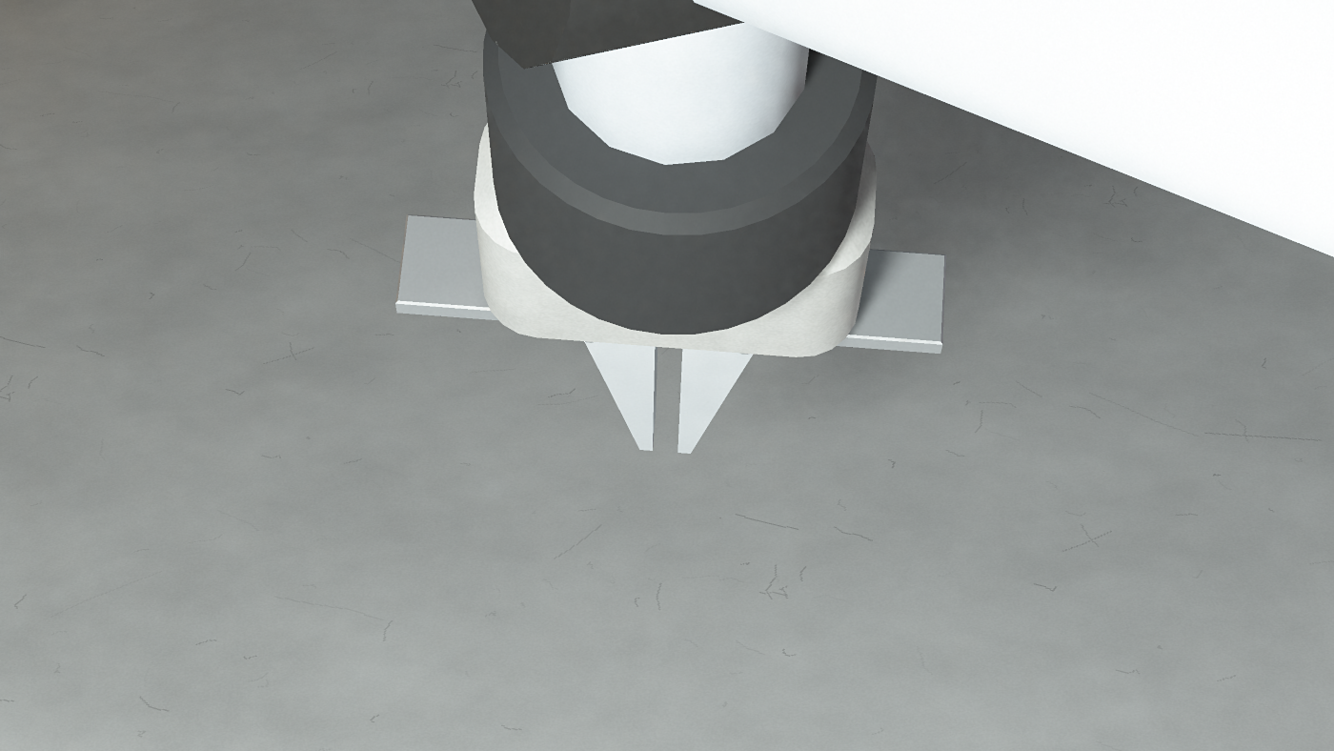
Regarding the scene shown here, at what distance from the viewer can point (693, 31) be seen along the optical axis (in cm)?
46.9

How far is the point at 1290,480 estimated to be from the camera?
0.95 m

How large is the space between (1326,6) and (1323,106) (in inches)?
0.45

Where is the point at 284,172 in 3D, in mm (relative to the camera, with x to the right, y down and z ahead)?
(-159, -84, 1193)

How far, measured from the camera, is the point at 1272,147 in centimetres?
33.2

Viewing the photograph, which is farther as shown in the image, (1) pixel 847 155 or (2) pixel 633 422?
(2) pixel 633 422

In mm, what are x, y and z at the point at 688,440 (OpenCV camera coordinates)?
(5, 16, 706)

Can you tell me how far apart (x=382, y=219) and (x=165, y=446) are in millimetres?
187

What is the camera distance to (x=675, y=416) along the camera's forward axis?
100.0 centimetres

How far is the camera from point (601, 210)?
1.724 feet

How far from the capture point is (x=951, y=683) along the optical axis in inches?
33.55

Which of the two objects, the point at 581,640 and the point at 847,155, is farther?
the point at 581,640

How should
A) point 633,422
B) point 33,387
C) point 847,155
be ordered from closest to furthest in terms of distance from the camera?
point 847,155, point 633,422, point 33,387

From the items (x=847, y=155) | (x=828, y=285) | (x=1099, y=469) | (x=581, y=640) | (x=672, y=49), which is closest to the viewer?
(x=672, y=49)

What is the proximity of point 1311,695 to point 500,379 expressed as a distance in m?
0.33

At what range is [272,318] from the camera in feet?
3.53

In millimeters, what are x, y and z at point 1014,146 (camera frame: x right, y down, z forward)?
(144, -95, 1188)

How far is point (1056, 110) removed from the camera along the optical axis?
1.210 ft

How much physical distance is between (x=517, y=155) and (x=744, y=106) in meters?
0.05

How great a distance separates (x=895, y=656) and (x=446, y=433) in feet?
0.68

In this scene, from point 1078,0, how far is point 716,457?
0.62 m

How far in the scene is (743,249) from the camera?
535mm
